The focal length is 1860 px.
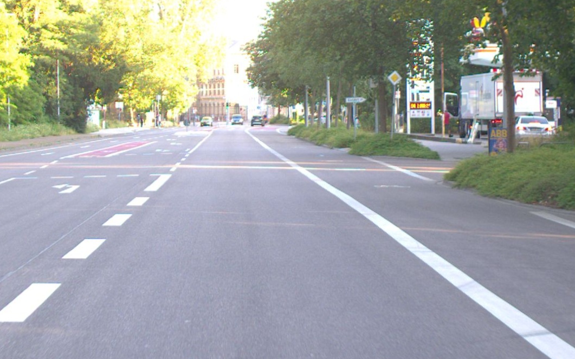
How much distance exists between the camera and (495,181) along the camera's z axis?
3825 centimetres

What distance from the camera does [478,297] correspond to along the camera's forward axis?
52.9 feet

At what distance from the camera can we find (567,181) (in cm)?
3236

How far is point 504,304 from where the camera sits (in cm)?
1559

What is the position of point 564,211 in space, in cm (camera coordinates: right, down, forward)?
(452, 52, 3047)

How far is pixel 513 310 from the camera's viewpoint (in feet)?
49.5

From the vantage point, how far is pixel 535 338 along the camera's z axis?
1319 cm

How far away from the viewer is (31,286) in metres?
16.5

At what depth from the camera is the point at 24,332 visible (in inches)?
512

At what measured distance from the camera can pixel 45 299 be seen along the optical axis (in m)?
15.4
